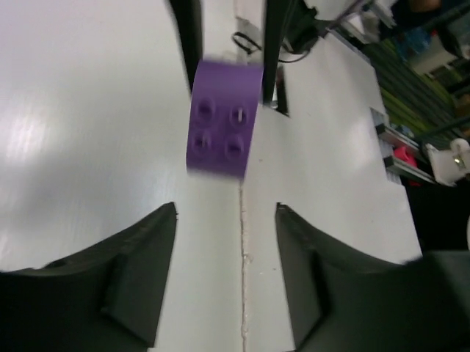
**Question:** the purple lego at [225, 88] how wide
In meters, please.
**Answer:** 0.031 meters

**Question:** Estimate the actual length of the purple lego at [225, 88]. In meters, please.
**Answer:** 0.055 meters

